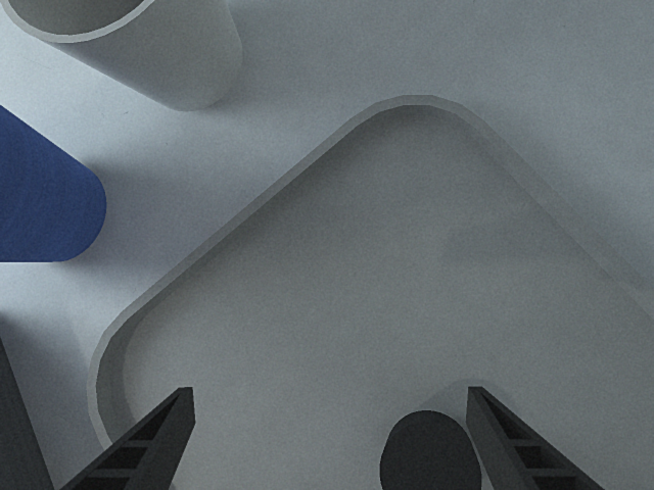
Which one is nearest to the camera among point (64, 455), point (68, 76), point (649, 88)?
point (649, 88)

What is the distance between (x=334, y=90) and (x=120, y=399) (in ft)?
0.573

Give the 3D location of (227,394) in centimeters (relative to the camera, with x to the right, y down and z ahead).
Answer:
(-4.4, 6.5, 21.1)

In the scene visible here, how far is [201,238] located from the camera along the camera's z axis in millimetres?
229

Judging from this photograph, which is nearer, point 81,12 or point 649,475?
point 649,475

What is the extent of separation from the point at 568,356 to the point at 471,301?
0.135ft

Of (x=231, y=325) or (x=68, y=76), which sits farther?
(x=68, y=76)

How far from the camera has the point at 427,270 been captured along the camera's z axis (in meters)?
0.203

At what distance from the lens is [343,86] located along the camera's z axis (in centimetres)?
22.8

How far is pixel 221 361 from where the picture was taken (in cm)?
21.4

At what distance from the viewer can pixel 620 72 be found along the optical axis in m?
0.203

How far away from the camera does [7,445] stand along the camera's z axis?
21.3 cm

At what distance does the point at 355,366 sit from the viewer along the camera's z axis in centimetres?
20.2

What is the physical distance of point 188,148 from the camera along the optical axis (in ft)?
0.784

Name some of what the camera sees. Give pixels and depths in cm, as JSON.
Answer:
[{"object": "tray", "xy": [388, 315], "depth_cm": 20.3}, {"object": "cap", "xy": [429, 455], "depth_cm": 16.7}, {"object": "cup", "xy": [143, 44], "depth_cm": 17.4}]

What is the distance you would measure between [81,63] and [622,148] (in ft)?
0.882

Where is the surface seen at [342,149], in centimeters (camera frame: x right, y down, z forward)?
(0.7, -4.3, 21.9)

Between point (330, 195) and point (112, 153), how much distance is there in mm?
118
